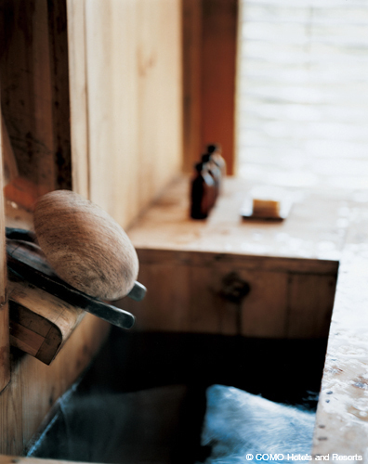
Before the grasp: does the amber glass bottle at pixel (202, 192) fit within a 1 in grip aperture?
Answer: No
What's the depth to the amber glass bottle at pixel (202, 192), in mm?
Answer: 2395 mm
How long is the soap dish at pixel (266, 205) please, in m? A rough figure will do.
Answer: 0.14 m
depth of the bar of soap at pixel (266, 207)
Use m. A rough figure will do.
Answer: 2.41 m
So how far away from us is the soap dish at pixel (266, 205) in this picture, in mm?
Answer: 2411 mm
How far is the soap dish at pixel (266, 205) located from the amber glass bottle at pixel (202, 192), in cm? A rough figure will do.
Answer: 19 cm
